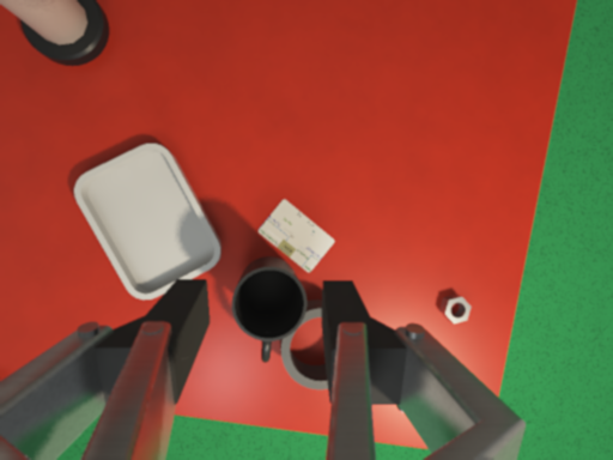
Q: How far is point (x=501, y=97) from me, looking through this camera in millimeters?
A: 507
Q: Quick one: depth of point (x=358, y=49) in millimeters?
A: 484
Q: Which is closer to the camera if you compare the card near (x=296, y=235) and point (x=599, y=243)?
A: card near (x=296, y=235)
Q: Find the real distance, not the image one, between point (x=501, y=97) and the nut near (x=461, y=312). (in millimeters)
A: 295
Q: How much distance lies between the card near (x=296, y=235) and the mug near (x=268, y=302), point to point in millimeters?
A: 92
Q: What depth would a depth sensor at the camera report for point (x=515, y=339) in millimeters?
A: 1412
